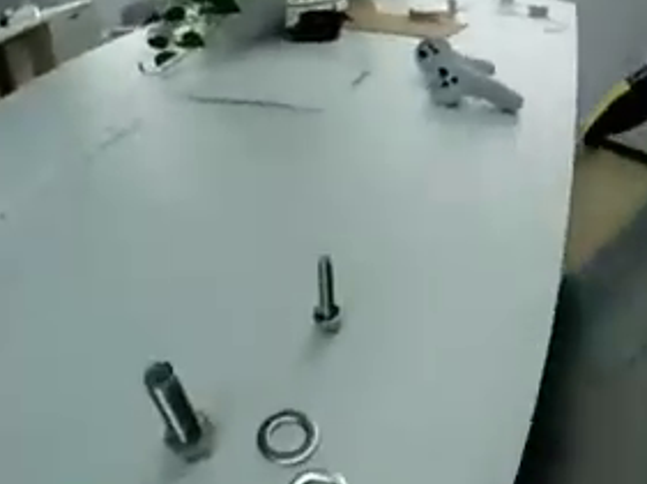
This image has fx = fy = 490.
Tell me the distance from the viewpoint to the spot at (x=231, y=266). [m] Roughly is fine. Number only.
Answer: 0.40
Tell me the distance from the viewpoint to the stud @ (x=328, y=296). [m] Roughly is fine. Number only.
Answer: 0.32
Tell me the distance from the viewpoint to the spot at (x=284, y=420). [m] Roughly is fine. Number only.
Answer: 0.28
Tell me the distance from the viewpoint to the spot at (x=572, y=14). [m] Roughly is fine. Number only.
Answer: 1.34
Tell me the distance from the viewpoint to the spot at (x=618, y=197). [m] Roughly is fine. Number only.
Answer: 1.83
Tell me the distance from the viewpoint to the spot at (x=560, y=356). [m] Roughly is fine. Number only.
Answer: 0.33
